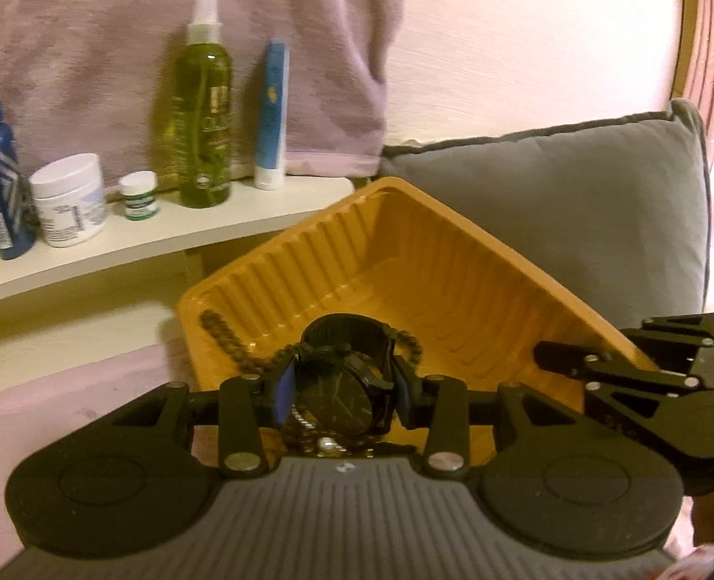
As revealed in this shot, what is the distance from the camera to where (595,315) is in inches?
6.24

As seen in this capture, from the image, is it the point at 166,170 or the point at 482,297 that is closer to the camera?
the point at 482,297

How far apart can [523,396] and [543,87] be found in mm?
697

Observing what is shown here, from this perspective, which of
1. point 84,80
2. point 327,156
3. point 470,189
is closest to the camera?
point 84,80

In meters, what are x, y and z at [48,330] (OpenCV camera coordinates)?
(-0.308, 0.044, 0.243)

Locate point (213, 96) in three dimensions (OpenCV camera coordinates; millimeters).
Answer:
(-107, -145, 216)

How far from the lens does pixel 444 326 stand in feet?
0.819

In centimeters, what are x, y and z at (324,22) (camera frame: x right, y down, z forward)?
(-2.7, -24.1, 24.4)

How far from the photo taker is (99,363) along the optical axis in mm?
230

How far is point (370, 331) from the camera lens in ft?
0.533

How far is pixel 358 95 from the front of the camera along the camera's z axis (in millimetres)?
316

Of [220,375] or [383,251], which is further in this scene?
[383,251]

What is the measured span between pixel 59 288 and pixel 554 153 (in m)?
0.507

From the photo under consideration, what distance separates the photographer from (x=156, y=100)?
219 millimetres

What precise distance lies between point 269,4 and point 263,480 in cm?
32.5

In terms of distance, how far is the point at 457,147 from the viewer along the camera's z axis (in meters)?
0.335

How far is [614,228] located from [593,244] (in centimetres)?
2.6

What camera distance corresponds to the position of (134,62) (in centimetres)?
18.6

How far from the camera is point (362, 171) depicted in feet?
1.213

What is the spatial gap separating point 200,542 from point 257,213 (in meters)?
0.258

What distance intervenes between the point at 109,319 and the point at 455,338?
1.030ft

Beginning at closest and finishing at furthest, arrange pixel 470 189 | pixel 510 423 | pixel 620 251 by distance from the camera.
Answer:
pixel 510 423
pixel 620 251
pixel 470 189

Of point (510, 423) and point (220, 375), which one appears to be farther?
point (220, 375)
